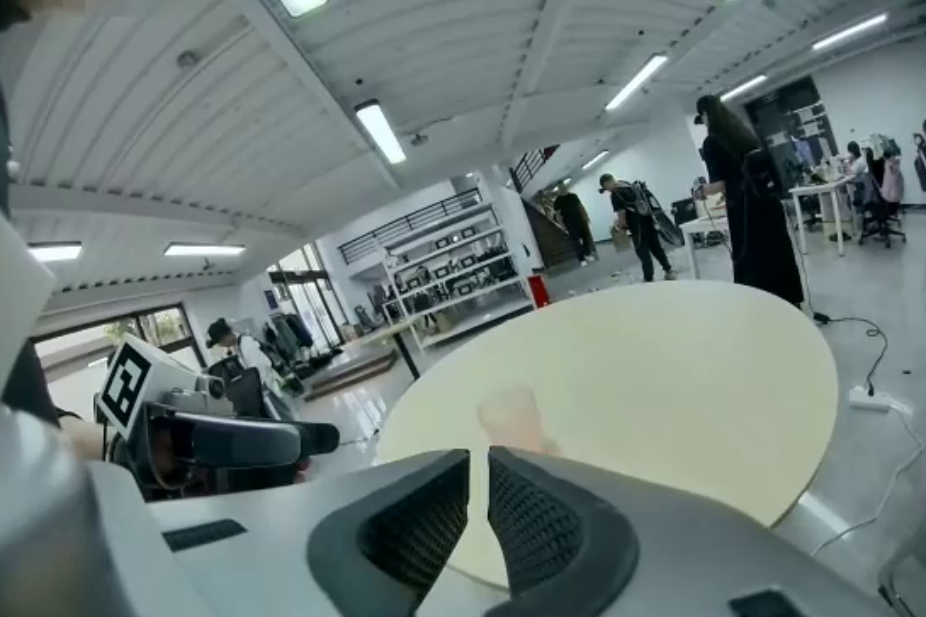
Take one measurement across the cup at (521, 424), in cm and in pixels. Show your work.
True span ≈ 6.9 cm
Edge pixels: (490, 439), (541, 416)
Span in pixels = √((541 − 490)² + (439 − 416)²) = 56 px
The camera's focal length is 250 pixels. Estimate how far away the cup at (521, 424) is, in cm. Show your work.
Depth = focal length × true span ÷ span in pixels = 250 × 6.9 ÷ 56 = 30.8 cm
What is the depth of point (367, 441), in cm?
211.8
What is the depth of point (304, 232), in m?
3.978
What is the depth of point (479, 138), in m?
3.635
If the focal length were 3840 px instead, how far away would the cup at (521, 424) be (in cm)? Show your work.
Depth = focal length × true span ÷ span in pixels = 3840 × 6.9 ÷ 56 = 473.1 cm
